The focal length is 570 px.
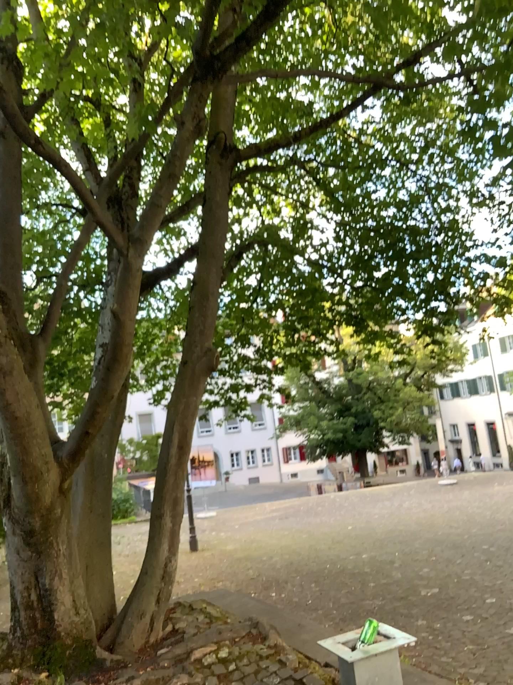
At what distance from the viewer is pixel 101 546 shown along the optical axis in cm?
448

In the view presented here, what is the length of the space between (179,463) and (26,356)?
1.63 meters

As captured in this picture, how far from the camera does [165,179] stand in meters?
3.07

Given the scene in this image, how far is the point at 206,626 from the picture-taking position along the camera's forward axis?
416cm

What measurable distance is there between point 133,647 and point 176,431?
1.50 meters

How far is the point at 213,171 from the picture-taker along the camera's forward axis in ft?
14.9

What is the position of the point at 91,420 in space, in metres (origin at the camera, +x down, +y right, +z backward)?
(0.54, -1.06, -3.67)

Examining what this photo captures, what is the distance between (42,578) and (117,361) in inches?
62.8

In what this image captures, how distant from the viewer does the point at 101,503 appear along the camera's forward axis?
4.49 m

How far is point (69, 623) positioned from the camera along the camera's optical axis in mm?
3916

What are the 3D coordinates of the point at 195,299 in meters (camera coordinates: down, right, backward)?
(-0.27, -0.46, -4.41)

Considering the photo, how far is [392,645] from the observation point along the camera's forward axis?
2738 mm

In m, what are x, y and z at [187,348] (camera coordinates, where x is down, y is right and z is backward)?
(0.10, -0.52, -4.38)

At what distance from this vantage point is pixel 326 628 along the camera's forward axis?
4.40 meters

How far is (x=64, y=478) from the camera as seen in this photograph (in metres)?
3.72

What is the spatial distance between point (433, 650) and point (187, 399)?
8.31 feet
